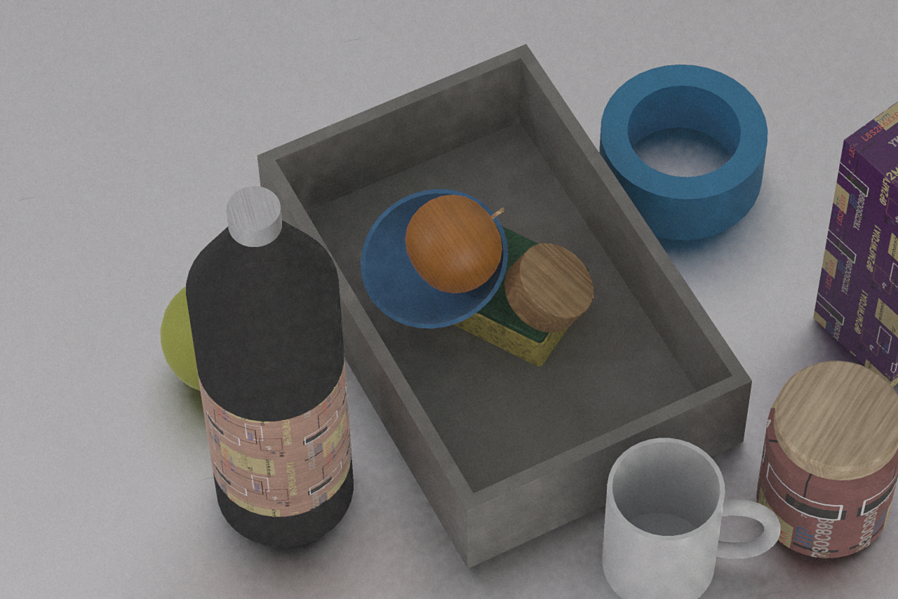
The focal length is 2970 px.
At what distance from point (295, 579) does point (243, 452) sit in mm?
119

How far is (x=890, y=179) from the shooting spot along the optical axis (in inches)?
70.02

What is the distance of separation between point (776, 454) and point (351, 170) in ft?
1.23

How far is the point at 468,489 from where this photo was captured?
1.81 meters

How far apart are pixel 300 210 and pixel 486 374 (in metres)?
0.16

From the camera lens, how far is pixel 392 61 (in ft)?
6.84

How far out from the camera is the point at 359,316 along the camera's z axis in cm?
187.8

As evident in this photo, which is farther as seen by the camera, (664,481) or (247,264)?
(664,481)

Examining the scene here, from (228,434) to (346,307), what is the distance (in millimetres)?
150

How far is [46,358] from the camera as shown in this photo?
1.95 m

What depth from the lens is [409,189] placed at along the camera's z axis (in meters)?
2.02

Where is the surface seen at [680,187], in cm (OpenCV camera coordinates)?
(15.3, -7.4, 196.3)

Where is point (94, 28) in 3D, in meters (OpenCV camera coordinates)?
(-0.251, -0.192, 2.102)

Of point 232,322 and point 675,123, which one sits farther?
point 675,123

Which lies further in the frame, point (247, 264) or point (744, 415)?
point (744, 415)

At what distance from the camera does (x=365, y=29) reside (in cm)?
209.9

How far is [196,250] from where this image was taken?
78.65 inches
